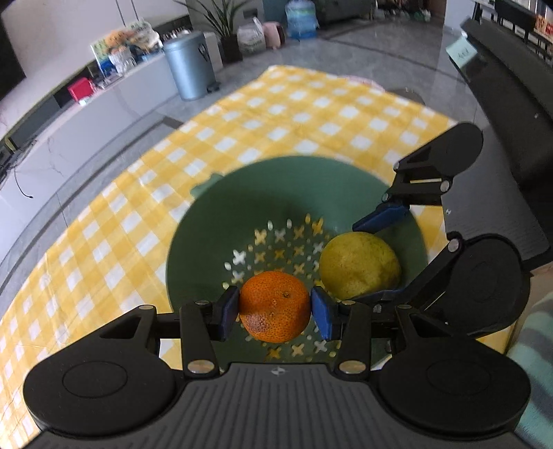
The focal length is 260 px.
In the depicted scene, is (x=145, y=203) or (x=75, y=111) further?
(x=75, y=111)

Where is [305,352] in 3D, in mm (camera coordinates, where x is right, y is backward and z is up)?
(25, -209, -107)

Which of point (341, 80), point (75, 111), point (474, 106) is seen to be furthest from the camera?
point (474, 106)

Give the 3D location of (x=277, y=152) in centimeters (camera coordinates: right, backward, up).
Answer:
(-0.1, -35.7, 11.3)

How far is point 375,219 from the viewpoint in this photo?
0.19 m

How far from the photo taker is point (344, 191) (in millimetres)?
238

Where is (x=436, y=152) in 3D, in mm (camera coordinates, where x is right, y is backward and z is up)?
(104, -141, 52)

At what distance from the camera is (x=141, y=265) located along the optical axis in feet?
0.92

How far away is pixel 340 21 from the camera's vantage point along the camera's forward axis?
2139 mm

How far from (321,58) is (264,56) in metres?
0.45

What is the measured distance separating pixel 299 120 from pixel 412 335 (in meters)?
0.39

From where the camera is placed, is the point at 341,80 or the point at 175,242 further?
the point at 341,80

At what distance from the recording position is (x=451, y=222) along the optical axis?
113 millimetres

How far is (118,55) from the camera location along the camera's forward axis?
107.9 cm

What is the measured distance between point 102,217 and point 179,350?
253 millimetres

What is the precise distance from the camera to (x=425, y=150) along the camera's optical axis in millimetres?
152

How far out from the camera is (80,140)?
1.09 m

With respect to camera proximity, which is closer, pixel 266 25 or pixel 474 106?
pixel 474 106

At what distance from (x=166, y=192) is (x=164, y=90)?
1.43m

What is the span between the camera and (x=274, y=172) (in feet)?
0.79

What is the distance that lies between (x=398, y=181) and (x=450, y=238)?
0.235ft

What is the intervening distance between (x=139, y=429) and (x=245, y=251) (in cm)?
23.6

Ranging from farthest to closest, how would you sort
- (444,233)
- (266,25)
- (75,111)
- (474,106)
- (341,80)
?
1. (266,25)
2. (474,106)
3. (75,111)
4. (341,80)
5. (444,233)
